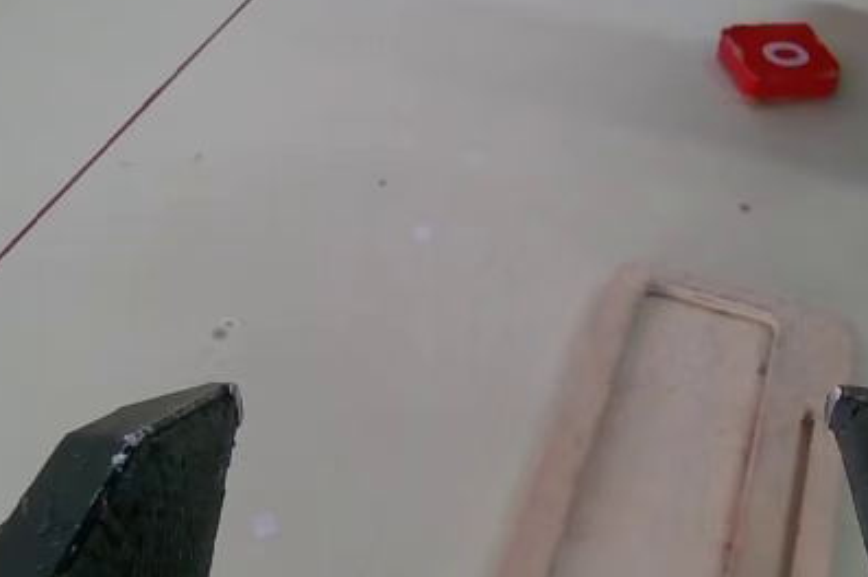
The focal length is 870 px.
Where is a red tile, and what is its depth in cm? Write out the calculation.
Location: (779, 64)
Edges: (720, 62), (836, 62)
Size in the image = 836 - 720 = 116 px
Actual size: about 3.5 cm
Distance = focal length * actual size / size in the image = 870 * 3.5 / 116 = 26.2 cm
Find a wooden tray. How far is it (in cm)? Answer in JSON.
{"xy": [678, 514], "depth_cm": 17.6}
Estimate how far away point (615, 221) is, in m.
0.234
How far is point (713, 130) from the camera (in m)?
0.260
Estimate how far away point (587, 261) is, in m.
0.224
